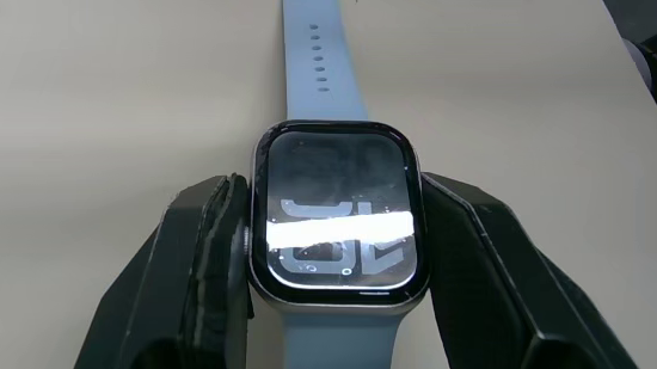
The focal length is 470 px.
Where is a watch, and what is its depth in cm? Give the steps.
Position in the image: (337, 262)
Endpoints: (252, 210), (422, 210)
Size in the image = 422 - 252 = 170 px
Actual size ≈ 3.2 cm
Distance from the camera = focal length × actual size / size in the image = 470 × 3.2 / 170 = 8.8 cm
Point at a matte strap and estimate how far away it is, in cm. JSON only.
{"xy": [337, 357], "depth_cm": 8.5}
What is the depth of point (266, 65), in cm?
16.1
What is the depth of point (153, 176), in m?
0.138
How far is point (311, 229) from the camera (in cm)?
8.6
